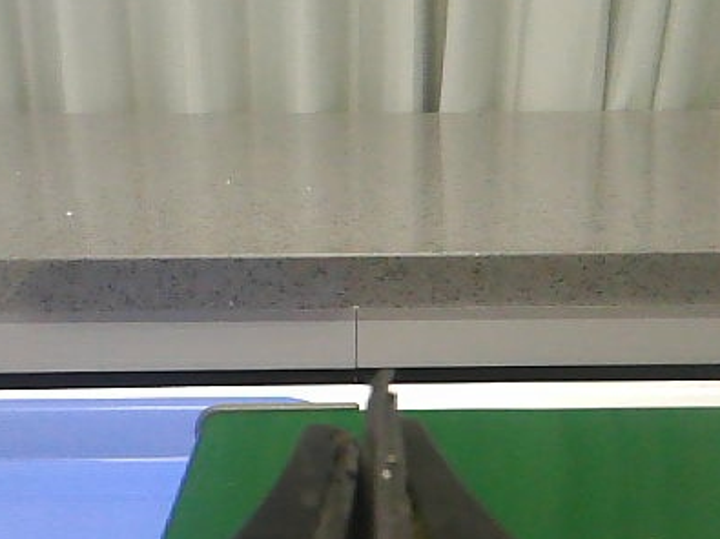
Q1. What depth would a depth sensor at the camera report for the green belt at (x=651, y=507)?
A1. 36.6 cm

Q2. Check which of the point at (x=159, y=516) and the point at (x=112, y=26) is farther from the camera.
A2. the point at (x=112, y=26)

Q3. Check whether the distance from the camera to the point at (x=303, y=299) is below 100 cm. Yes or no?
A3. yes

